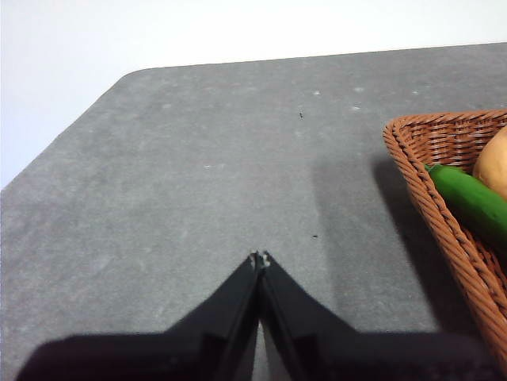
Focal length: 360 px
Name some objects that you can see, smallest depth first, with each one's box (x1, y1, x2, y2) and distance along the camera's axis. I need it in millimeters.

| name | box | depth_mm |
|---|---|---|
| green cucumber | [426, 164, 507, 255] | 260 |
| brown wicker basket | [383, 109, 507, 375] | 333 |

